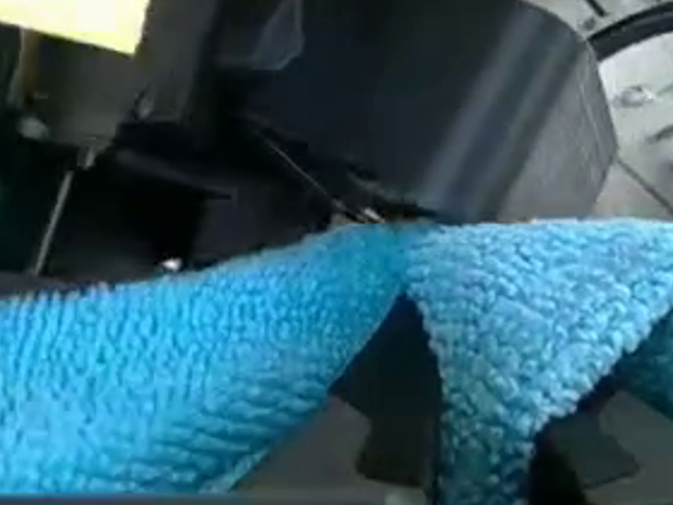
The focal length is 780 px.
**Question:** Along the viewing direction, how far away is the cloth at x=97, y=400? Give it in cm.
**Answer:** Roughly 8.6 cm.

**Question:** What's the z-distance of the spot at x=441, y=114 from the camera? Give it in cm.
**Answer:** It's roughly 10.8 cm from the lens.

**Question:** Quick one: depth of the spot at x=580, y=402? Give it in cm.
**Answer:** 7.1 cm from the camera.

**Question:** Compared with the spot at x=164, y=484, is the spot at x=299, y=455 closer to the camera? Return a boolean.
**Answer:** True

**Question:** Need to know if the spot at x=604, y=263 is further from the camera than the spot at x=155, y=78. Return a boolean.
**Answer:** False

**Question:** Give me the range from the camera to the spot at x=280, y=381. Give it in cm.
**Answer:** Maybe 8.8 cm.

